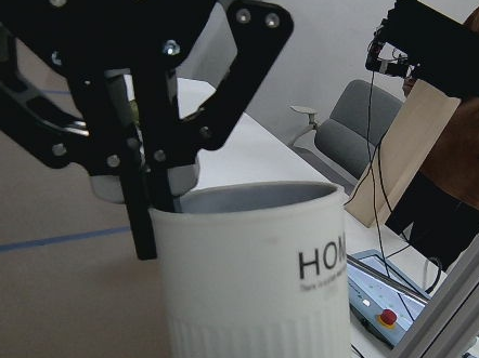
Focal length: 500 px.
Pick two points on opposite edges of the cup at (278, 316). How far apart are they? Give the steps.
Actual size ≈ 7.8 cm
Edge pixels: (169, 329), (347, 308)
Size in pixels = √((347 − 169)² + (329 − 308)²) = 179 px
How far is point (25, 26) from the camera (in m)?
0.181
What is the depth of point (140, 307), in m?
0.586
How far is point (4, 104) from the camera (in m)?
0.198
